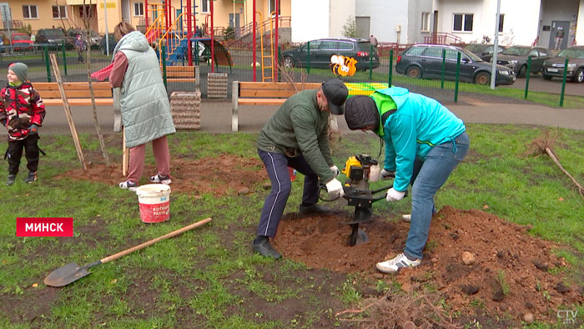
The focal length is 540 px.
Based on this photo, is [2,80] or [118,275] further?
[2,80]

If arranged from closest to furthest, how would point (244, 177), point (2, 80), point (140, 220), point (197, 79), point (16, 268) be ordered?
1. point (16, 268)
2. point (140, 220)
3. point (244, 177)
4. point (197, 79)
5. point (2, 80)

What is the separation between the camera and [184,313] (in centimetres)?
367

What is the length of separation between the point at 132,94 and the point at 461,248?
3771 mm

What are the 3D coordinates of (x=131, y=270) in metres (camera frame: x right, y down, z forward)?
(-1.25, 0.83, 4.18)

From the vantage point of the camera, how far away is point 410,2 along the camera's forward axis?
112 feet

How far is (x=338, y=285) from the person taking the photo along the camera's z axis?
4.02 metres

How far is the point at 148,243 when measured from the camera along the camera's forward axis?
456cm

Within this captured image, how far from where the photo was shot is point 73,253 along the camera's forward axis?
14.8 ft

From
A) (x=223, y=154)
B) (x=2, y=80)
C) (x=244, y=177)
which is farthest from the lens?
(x=2, y=80)

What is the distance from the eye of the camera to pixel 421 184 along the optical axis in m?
4.05

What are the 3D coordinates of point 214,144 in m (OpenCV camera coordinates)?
(-1.23, -0.33, 8.54)

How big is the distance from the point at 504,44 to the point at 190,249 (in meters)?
33.9

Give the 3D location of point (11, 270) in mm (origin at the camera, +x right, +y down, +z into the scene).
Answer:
(-2188, 823, 4184)

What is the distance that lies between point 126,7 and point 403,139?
45252 mm

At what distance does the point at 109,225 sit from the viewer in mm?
5113

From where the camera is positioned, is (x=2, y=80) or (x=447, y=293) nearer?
(x=447, y=293)

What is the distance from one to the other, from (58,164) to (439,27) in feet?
112

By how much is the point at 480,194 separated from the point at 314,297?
9.97 ft

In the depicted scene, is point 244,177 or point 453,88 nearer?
point 244,177

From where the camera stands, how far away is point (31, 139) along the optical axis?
630 cm

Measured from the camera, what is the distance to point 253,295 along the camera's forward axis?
12.8ft

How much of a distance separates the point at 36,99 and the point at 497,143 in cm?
687
